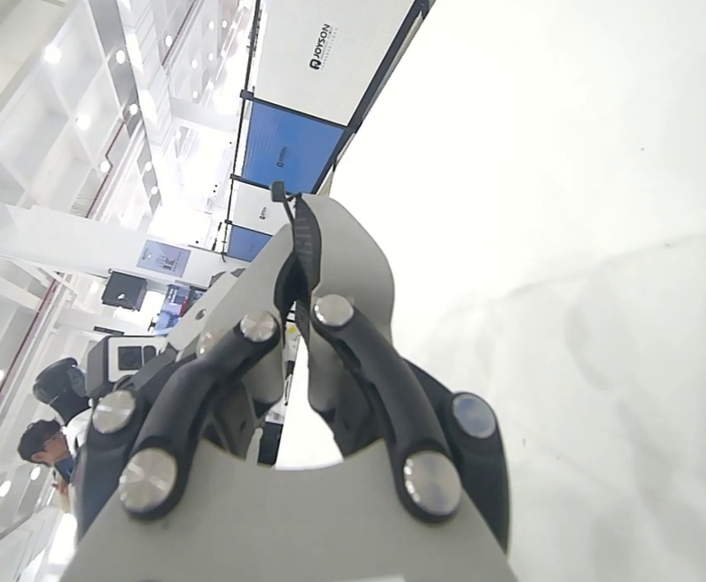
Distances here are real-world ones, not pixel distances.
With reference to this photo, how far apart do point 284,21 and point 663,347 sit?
285.3 centimetres

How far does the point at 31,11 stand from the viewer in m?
4.42

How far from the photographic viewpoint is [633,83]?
0.524 feet

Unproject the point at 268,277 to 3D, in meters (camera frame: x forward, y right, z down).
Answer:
(0.105, -0.024, -0.004)

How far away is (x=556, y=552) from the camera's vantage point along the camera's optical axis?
15.9 centimetres

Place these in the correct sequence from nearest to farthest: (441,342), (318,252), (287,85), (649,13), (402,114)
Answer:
1. (318,252)
2. (649,13)
3. (441,342)
4. (402,114)
5. (287,85)

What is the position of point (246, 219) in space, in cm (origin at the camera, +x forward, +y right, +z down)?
(468.3, -139.5, -95.3)

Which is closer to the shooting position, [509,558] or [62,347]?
[509,558]

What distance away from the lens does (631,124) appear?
0.16 metres

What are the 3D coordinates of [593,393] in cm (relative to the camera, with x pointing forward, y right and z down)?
(15.6, 8.6, 3.5)

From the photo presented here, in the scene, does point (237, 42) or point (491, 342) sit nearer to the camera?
point (491, 342)

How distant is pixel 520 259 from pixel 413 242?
0.411ft

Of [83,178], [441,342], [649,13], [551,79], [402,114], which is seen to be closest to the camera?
[649,13]

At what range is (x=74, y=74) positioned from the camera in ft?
17.71

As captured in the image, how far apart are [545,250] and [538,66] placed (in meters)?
0.12

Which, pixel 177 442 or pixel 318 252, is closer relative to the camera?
pixel 177 442

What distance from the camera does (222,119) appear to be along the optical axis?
6.69 m

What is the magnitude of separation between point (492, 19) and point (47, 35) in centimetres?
743.9

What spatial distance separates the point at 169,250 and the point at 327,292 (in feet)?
19.73

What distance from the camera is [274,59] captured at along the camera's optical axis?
250.8cm

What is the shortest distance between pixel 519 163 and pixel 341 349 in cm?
18.3

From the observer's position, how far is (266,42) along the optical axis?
2381 mm

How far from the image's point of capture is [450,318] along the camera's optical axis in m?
0.25
